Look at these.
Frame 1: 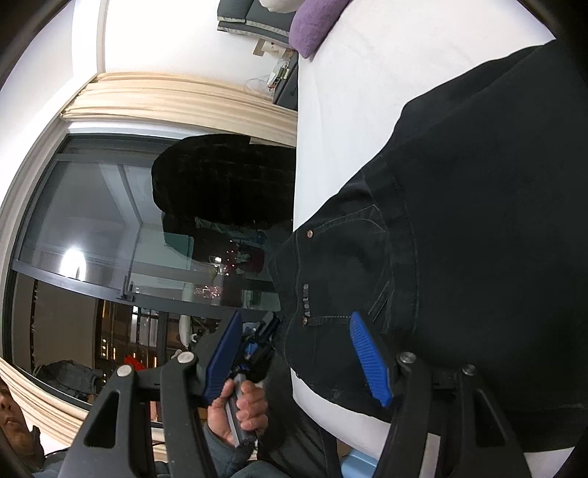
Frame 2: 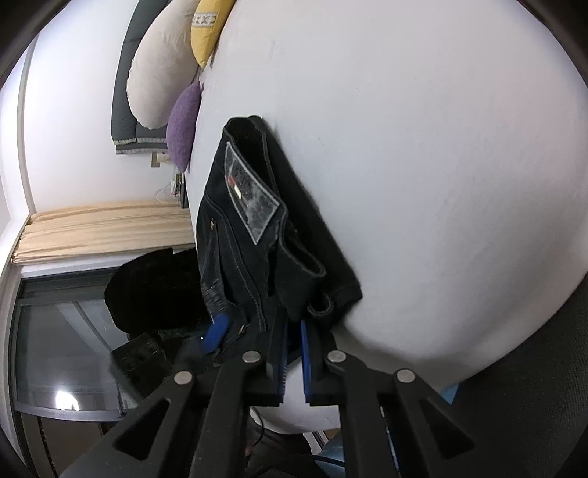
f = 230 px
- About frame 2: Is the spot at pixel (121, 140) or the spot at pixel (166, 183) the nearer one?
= spot at pixel (121, 140)
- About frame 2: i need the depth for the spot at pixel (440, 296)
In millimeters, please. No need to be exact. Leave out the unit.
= 86
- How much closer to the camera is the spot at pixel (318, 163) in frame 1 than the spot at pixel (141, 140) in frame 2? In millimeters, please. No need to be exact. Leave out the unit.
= 1271
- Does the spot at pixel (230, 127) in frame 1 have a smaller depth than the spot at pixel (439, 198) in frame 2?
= No.
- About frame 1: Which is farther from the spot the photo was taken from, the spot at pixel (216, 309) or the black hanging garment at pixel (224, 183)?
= spot at pixel (216, 309)
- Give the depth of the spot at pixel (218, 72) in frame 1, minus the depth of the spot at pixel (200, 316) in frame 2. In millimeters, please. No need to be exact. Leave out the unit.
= 470
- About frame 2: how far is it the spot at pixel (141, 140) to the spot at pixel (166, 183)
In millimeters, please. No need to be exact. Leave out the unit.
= 670
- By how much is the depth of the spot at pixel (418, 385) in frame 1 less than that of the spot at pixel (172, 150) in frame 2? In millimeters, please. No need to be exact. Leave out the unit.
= 861
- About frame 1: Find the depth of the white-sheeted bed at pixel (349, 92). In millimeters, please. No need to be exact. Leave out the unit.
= 356
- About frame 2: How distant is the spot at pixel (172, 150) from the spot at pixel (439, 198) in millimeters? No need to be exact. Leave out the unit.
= 1177
